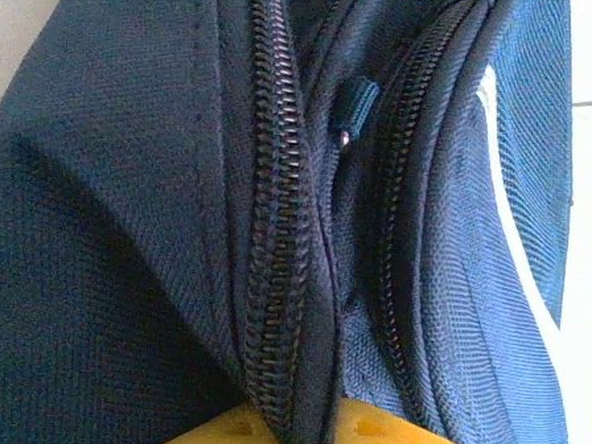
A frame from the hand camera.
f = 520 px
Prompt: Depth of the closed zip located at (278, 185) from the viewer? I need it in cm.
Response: Roughly 7.3 centimetres

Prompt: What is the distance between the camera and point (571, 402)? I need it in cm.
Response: Roughly 65.9 centimetres

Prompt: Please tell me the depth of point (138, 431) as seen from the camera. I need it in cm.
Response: Roughly 7.9 centimetres

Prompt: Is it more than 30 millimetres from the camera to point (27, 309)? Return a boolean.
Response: True

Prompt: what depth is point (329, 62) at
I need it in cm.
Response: Roughly 9.1 centimetres

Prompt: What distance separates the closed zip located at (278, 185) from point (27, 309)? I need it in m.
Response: Roughly 0.044 metres

